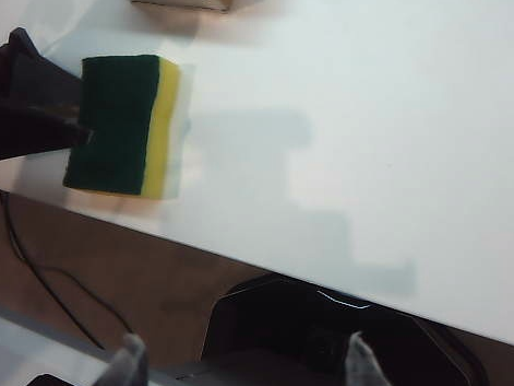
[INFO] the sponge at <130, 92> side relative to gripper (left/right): left
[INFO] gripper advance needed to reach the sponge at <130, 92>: 272mm
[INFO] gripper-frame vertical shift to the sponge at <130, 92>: 73mm down
